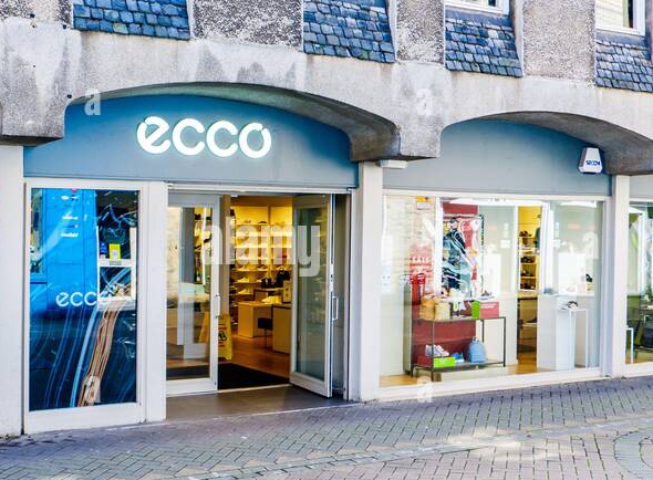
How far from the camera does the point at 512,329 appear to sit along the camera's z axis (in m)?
13.8

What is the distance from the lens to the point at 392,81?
1109 cm

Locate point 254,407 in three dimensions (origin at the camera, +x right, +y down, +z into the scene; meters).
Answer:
(-0.83, 1.92, 11.35)

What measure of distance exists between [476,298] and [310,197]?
2722mm

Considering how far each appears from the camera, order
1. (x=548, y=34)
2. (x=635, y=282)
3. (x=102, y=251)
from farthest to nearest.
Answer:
(x=635, y=282)
(x=548, y=34)
(x=102, y=251)

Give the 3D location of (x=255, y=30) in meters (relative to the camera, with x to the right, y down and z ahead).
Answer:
(-0.73, -2.10, 10.19)

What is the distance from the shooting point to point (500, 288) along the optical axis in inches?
539

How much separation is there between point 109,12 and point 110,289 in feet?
8.97

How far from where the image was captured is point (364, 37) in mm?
10980

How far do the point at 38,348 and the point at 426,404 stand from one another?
4.70m

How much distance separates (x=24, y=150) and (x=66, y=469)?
3.12 m

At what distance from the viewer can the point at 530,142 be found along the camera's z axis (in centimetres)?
1339

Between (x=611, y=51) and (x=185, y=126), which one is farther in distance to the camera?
(x=611, y=51)

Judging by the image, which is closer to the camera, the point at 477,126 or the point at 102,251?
the point at 102,251

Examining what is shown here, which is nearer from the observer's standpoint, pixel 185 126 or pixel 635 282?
pixel 185 126

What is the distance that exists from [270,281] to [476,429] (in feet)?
18.3

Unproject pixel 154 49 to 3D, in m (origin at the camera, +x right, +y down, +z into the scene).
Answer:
(-1.64, -1.81, 9.54)

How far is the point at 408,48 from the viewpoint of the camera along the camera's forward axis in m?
11.3

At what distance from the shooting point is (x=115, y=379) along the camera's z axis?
10084mm

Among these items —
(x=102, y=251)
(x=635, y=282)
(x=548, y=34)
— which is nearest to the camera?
(x=102, y=251)

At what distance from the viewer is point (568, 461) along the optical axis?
890cm

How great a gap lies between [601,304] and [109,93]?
798 centimetres

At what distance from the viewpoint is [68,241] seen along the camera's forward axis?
9819 millimetres
